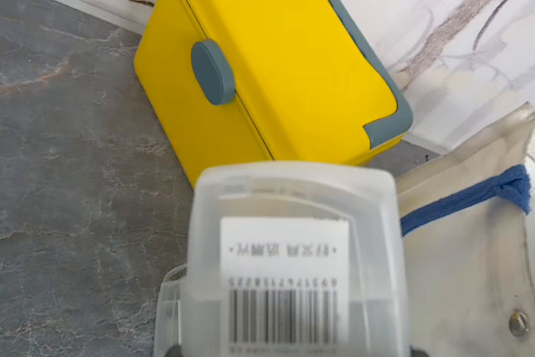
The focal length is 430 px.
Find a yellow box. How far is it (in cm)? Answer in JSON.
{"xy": [262, 75], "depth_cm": 30.1}
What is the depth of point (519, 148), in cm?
30.3
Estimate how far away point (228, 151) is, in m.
0.337
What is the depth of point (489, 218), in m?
0.267
